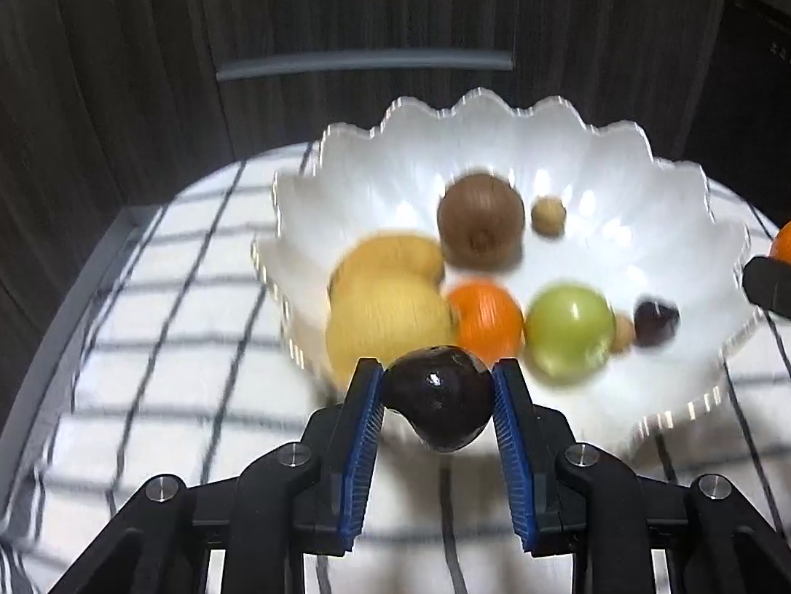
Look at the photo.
<question>Which one is closer to the lens, the lemon seen at 383,316 or the dark plum seen at 440,388, in this image?</question>
<answer>dark plum</answer>
<question>Give me the range from the camera to the kiwi seen at 480,208. Give it in millimetres. No need to be exact. Leave out the unit.</question>
<answer>263</answer>
<question>Looking at the dark plum seen at 440,388, how wide is it (millimetres)? No need to be exact. Leave out the unit.</question>
<answer>28</answer>
